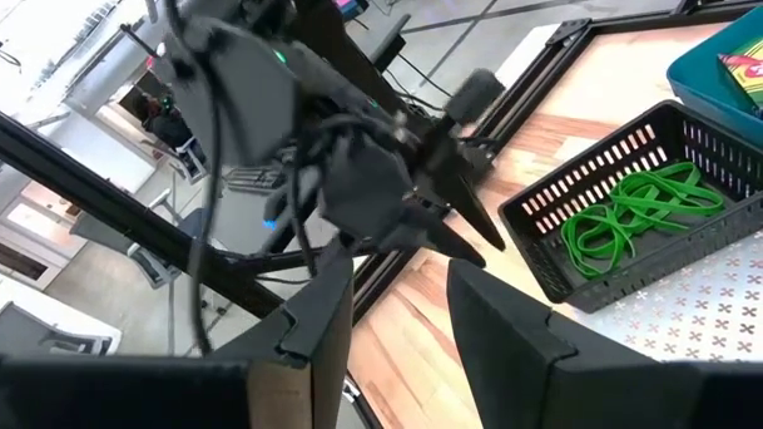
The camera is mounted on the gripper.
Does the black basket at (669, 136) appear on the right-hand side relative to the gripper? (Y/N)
Y
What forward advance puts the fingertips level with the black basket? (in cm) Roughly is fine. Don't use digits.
Twenty-eight centimetres
